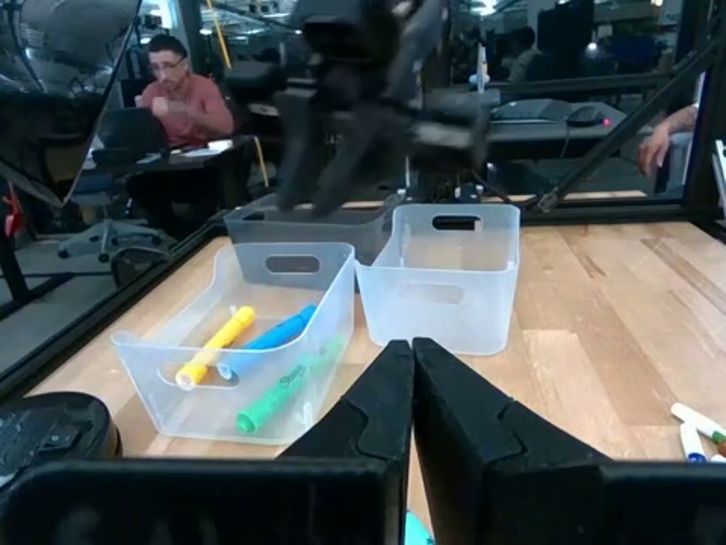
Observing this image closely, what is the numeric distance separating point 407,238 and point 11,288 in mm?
2761

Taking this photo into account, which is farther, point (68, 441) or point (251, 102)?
point (251, 102)

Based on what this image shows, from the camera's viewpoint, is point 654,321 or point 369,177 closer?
point 369,177

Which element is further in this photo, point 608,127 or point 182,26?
point 182,26

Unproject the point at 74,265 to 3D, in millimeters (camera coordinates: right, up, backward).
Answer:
(-1828, 42, -3097)

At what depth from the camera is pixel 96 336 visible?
502 millimetres

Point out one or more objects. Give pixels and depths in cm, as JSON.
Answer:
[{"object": "green marker", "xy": [273, 401], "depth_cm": 32.2}]

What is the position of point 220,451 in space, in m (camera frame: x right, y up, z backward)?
(-0.098, -0.123, -0.334)

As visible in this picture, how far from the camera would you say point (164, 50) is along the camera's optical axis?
2140mm

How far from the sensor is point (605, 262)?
0.574 m

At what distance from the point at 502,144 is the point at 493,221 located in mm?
548

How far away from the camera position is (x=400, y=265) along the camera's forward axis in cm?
58.8

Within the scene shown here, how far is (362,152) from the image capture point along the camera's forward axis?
311 mm

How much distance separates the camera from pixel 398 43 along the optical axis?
1.024 feet

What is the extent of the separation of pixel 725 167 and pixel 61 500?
2.513 feet

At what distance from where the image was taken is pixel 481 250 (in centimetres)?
58.4

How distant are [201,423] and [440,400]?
30.5 cm

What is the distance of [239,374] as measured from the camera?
0.315m
